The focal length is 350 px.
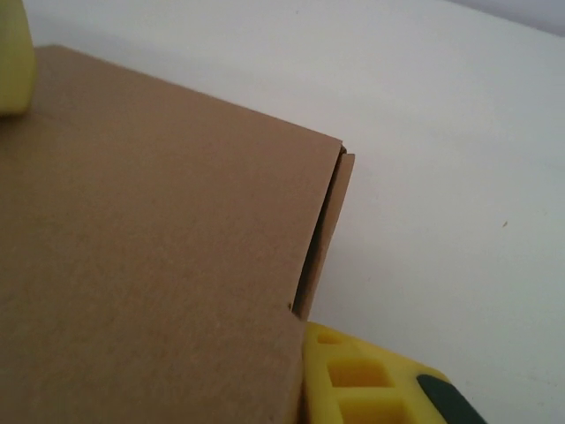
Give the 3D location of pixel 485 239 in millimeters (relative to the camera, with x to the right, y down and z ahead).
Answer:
(119, 17, 202)

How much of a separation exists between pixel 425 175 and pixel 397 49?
13.3 cm

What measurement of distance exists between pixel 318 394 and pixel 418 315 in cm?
12.6

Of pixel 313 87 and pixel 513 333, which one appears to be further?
pixel 313 87

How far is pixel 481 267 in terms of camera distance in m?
0.191

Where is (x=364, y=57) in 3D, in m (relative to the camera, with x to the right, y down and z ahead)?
(0.063, -0.122, 0.273)

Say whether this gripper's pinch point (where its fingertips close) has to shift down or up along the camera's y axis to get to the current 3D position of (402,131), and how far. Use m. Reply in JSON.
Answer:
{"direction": "up", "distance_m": 0.091}

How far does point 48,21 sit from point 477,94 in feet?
1.039

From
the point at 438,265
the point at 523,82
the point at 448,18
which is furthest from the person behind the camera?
the point at 448,18

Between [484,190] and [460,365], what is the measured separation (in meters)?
0.116

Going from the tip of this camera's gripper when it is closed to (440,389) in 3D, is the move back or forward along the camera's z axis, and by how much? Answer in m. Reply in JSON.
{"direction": "back", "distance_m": 0.034}

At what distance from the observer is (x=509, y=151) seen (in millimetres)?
248

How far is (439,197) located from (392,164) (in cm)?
3.5

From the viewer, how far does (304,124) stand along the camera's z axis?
22.1 cm

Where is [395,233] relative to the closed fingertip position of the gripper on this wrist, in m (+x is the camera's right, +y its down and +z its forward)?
(0.061, -0.023, 0.098)

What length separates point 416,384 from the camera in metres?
0.061

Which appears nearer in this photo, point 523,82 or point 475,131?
point 475,131

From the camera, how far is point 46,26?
0.222 meters

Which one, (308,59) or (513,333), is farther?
(308,59)

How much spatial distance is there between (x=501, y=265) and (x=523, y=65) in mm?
228

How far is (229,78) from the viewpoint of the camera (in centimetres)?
23.0

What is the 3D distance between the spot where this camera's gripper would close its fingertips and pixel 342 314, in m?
0.074

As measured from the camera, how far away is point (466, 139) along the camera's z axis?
0.246 metres

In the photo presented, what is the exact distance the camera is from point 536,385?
0.162 meters

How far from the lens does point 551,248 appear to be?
208 millimetres

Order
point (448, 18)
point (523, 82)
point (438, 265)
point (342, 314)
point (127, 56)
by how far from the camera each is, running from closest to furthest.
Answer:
point (342, 314) → point (438, 265) → point (127, 56) → point (523, 82) → point (448, 18)

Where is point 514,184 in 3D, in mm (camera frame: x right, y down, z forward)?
(155, -18, 231)
